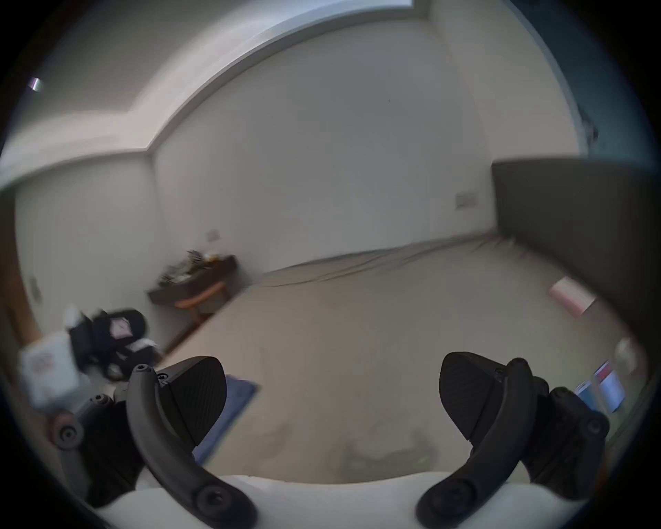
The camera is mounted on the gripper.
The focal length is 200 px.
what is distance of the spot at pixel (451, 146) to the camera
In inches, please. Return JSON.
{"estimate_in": 39.8}
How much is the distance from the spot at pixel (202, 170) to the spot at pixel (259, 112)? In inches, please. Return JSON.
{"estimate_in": 30.2}
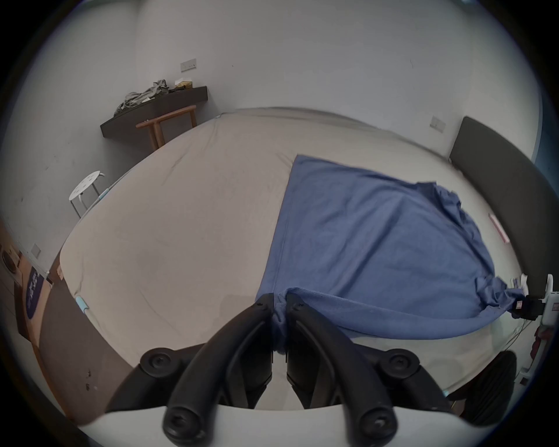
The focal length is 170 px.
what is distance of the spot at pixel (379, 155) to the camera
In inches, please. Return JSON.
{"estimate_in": 22.2}
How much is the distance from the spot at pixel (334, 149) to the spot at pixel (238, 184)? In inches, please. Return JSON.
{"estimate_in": 15.3}
